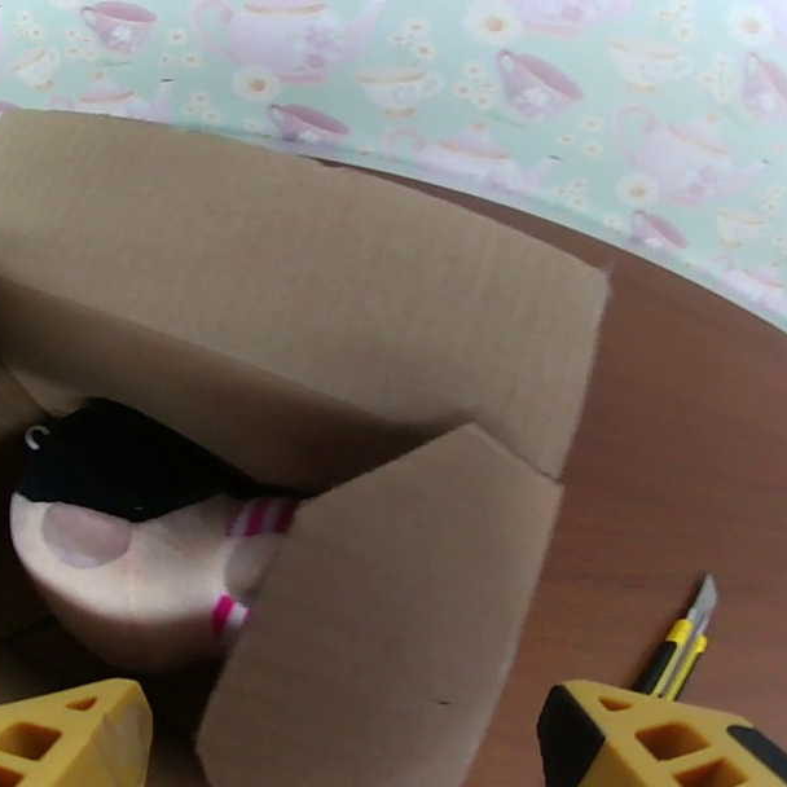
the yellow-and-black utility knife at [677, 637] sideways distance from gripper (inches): right by 8.1
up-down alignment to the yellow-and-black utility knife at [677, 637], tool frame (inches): down by 6.4
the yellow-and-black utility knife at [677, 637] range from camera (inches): 11.3
